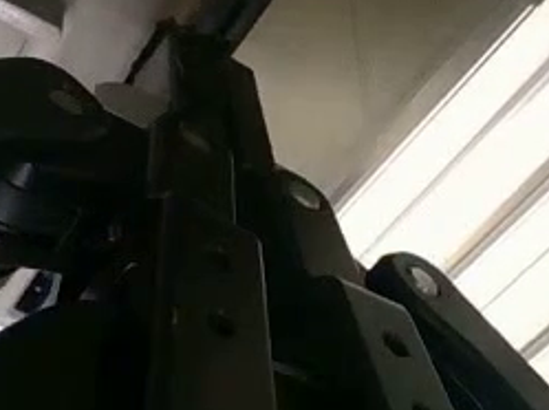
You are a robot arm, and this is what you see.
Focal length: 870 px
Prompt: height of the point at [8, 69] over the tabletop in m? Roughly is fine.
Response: 0.05

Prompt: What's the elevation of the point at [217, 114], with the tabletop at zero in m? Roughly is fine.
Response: 0.04

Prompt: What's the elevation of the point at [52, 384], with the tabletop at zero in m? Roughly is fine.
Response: 0.10

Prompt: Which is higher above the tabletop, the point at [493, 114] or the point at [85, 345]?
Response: point at [85, 345]

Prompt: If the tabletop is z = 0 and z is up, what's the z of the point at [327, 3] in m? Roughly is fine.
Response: 0.00

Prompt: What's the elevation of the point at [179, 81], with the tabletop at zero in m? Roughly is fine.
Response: 0.03

